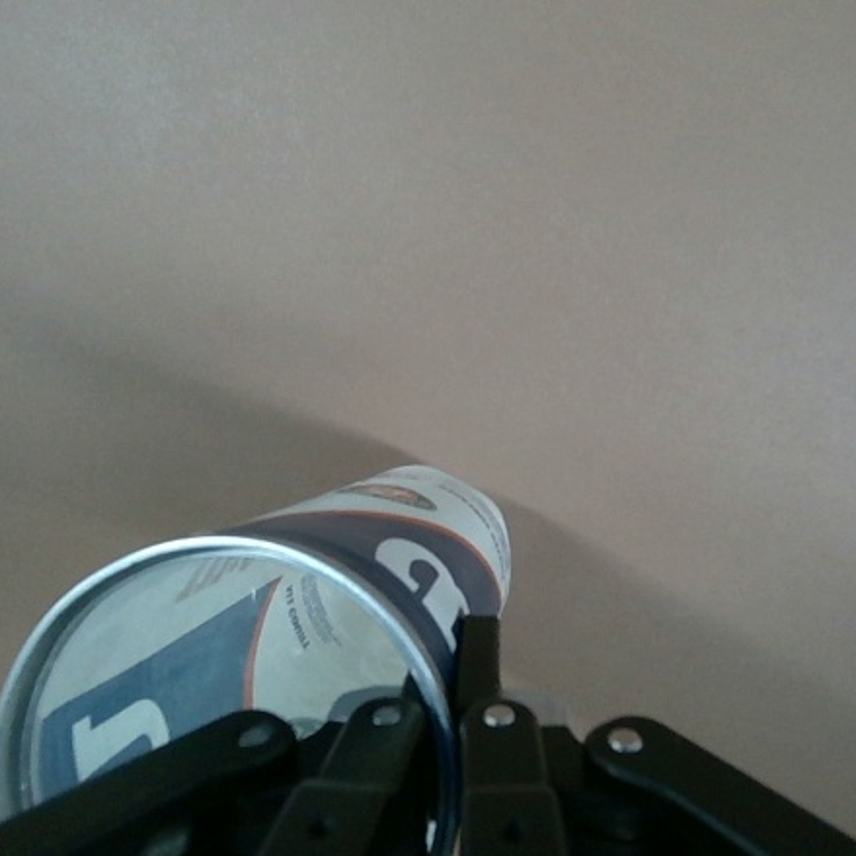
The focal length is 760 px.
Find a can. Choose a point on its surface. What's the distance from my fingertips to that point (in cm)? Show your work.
Where the fingertips would meet: at (461, 689), depth ≈ 16.4 cm
Can: at (301, 611), depth ≈ 21.3 cm
Ahead = object depth - fingertip depth = 21.3 - 16.4 = 4.9 cm
Right of the fingertips ≈ -4.8 cm
Down from the fingertips ≈ -0.4 cm
Total distance = sqrt(ahead^2 + right^2 + down^2) = sqrt(4.9^2 + (-4.8)^2 + (-0.4)^2) = 6.9 cm
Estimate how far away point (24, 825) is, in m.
0.094
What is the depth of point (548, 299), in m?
0.353
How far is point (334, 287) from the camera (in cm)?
35.7
